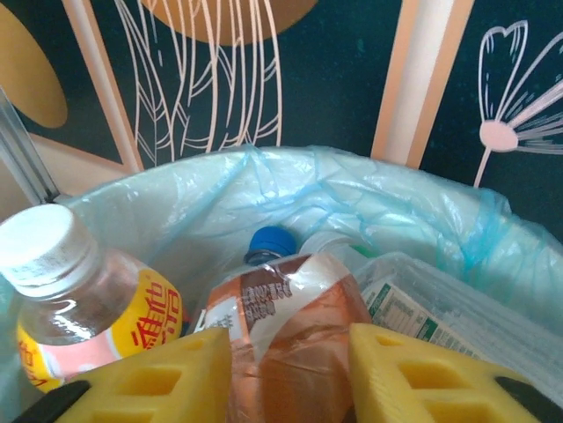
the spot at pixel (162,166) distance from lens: 188mm.
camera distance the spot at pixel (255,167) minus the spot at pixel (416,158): -98mm.
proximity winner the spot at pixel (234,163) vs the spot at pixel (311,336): The spot at pixel (311,336).
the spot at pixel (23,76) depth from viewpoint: 482mm.
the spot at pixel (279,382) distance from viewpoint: 96mm.
